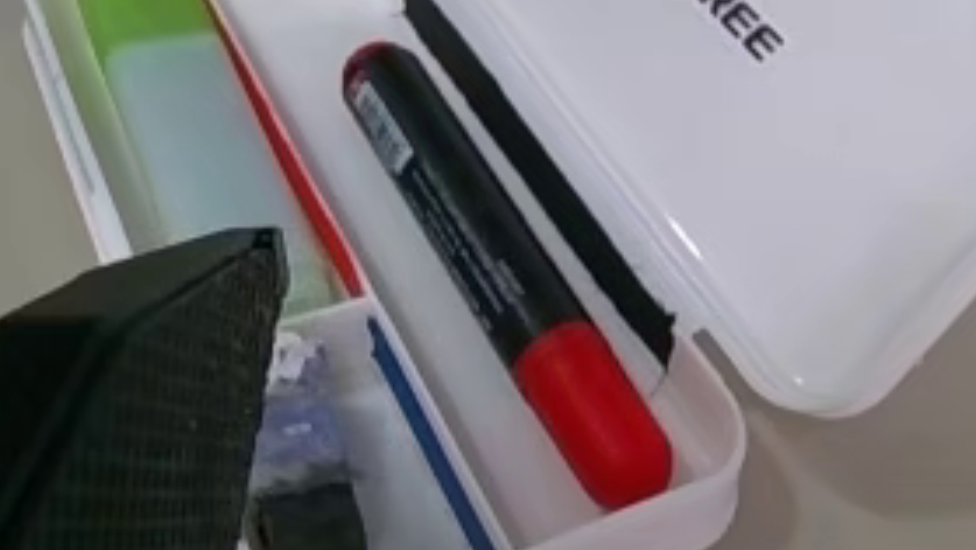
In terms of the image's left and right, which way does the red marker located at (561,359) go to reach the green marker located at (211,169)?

left

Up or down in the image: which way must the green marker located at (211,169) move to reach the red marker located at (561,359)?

down

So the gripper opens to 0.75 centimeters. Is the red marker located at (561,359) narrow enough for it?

no

